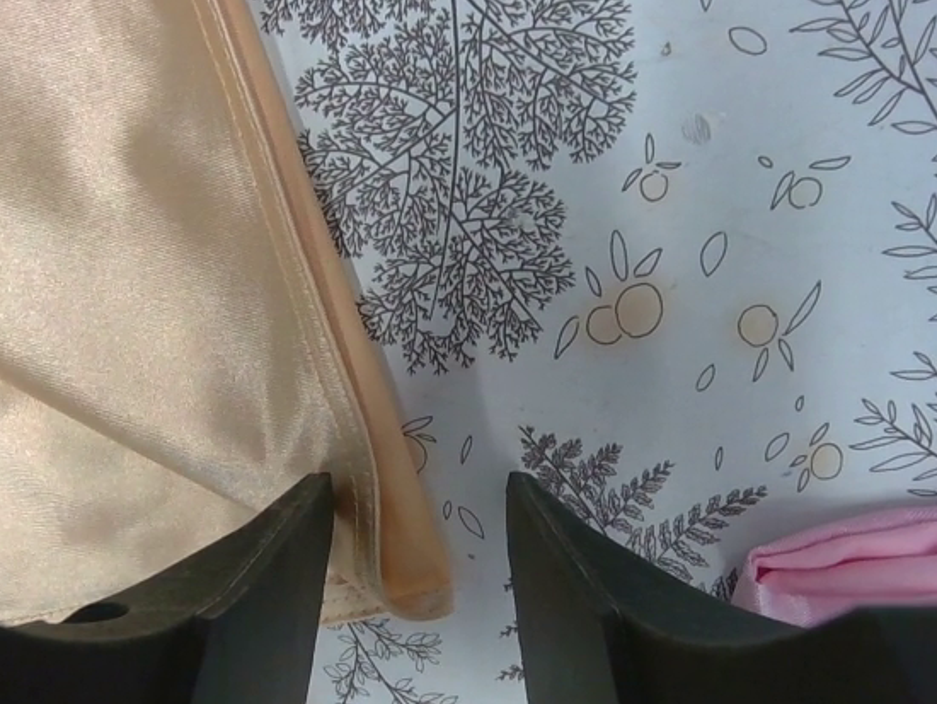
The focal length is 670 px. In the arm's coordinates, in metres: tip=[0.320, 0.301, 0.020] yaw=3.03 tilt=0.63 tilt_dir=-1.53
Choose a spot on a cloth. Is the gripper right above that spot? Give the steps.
Cloth: at (896, 556)
Where the gripper would land: (418, 484)
Error right in the image ≈ 0.099 m
Error up in the image ≈ -0.008 m
Image right, in the arm's axes = (cos(yaw), sin(yaw)) = (cos(3.03), sin(3.03)) = (-0.994, 0.111)
Image up, in the arm's axes = (-sin(yaw), cos(yaw)) = (-0.111, -0.994)
Move = error right × image right + error up × image up = 0.099 × (-0.994, 0.111) + (-0.008) × (-0.111, -0.994) = (-0.098, 0.019) m
Target = tip + move = (0.320, 0.301) + (-0.098, 0.019) = (0.222, 0.320) m
Length of the move = √((-0.098)² + 0.019²) = 0.100 m
Lined up (within 0.02 m)? 0.100 ≥ 0.02, so no
